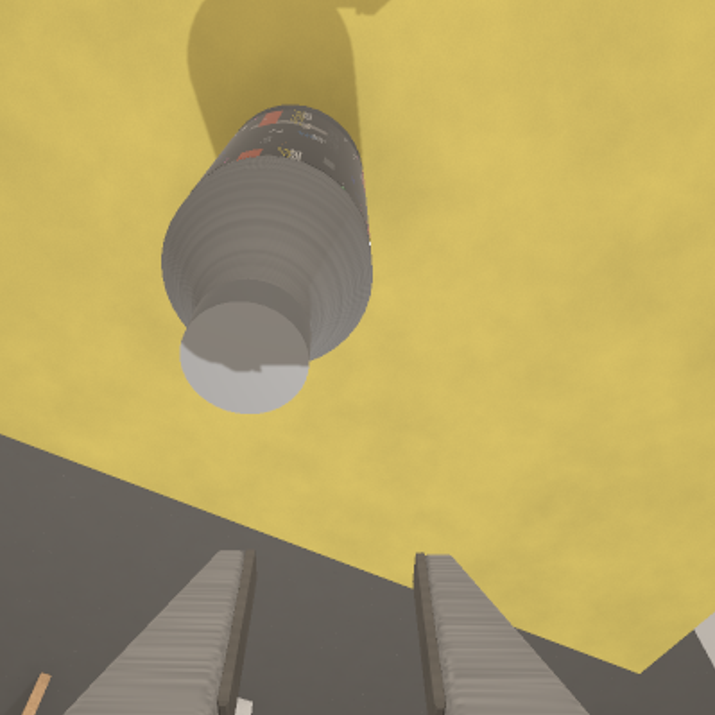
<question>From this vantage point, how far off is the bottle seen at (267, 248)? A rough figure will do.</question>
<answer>17 centimetres</answer>
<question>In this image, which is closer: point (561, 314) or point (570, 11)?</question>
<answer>point (570, 11)</answer>
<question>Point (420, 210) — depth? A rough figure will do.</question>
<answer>31 centimetres</answer>
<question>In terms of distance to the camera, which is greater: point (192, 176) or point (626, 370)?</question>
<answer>point (626, 370)</answer>
